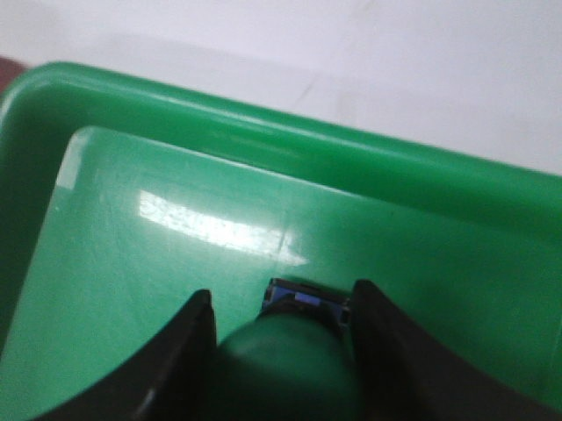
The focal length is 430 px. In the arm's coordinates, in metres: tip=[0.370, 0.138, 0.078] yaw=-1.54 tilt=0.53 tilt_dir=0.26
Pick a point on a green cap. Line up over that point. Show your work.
Green cap: pixel (290, 369)
Spot straight below the gripper: (289, 318)
Error right in the image ≈ 0.003 m
Error up in the image ≈ -0.007 m
Image right, in the arm's axes = (cos(yaw), sin(yaw)) = (cos(-1.54), sin(-1.54)) = (0.031, -1.000)
Image up, in the arm's axes = (-sin(yaw), cos(yaw)) = (1.000, 0.031)
Move = error right × image right + error up × image up = 0.003 × (0.031, -1.000) + (-0.007) × (1.000, 0.031) = (-0.007, -0.003) m
Goal = tip + move = (0.370, 0.138) + (-0.007, -0.003) = (0.363, 0.135) m
Distance to move = √((-0.007)² + (-0.003)²) = 0.008 m
Lined up to begin with (within 0.02 m)? 0.008 < 0.02, so yes
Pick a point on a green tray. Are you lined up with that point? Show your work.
Green tray: pixel (159, 238)
Spot straight below the gripper: (289, 318)
Error right in the image ≈ -0.063 m
Error up in the image ≈ 0.028 m
Image right, in the arm's axes = (cos(yaw), sin(yaw)) = (cos(-1.54), sin(-1.54)) = (0.031, -1.000)
Image up, in the arm's axes = (-sin(yaw), cos(yaw)) = (1.000, 0.031)
Move = error right × image right + error up × image up = -0.063 × (0.031, -1.000) + 0.028 × (1.000, 0.031) = (0.026, 0.064) m
Goal = tip + move = (0.370, 0.138) + (0.026, 0.064) = (0.396, 0.202) m
Distance to move = √(0.026² + 0.064²) = 0.069 m
Lined up (within 0.02 m)? 0.069 ≥ 0.02, so no
